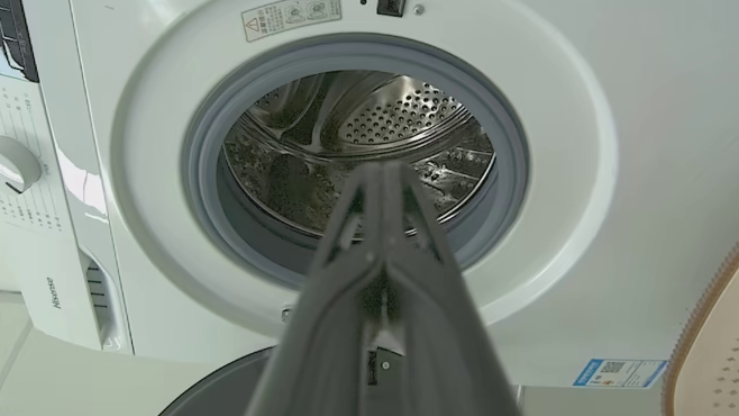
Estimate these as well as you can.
Query: Is distance camera to point x=736, y=318 smaller than 50 in?
Result: Yes.
Query: Compute the depth of point x=738, y=376 in camera coordinates. Measure in inches.
Result: 22.5 in.
Query: Estimate the distance that separates point x=736, y=318 and point x=738, y=376. Measure in inches.
Result: 2.9 in.
